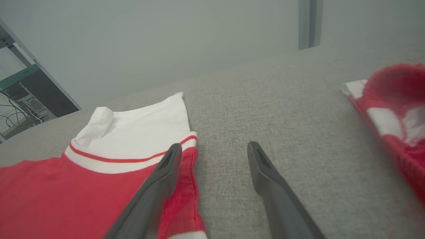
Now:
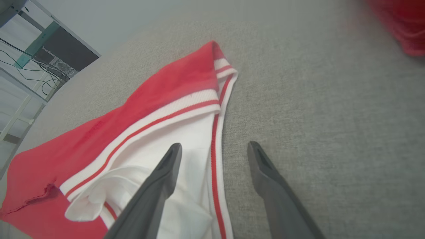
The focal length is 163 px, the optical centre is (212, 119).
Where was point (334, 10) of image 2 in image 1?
[356, 171]
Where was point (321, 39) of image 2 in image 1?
[348, 230]
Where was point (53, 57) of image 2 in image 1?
[28, 93]
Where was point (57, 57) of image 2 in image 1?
[32, 94]
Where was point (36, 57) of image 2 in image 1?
[8, 91]
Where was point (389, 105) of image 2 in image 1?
out of view
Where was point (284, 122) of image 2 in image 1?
moved
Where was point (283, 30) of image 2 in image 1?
[287, 183]
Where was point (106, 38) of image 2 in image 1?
[88, 89]
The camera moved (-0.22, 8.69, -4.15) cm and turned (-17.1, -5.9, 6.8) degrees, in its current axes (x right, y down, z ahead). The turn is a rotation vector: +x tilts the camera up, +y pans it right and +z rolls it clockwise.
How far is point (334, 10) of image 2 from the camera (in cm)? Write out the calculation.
In image 1: (356, 171)
Lens distortion: too large to triangulate
Estimated depth ~ 13.6 cm
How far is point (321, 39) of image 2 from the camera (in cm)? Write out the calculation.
In image 1: (348, 230)
Lens distortion: too large to triangulate
Estimated depth ~ 12.7 cm
